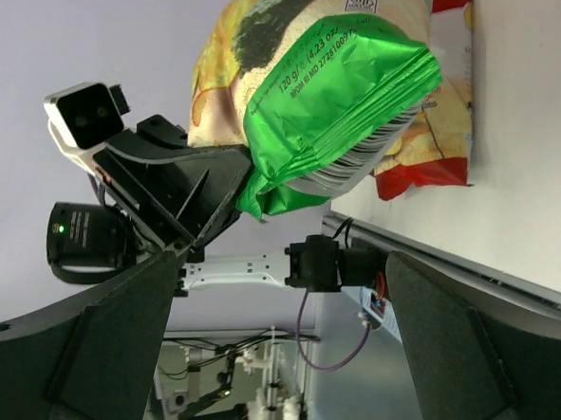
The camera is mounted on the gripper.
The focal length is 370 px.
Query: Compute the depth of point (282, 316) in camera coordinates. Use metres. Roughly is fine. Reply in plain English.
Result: Looks like 0.92 m.
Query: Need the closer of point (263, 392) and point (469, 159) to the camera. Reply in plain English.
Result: Closer: point (469, 159)
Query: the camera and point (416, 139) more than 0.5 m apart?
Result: no
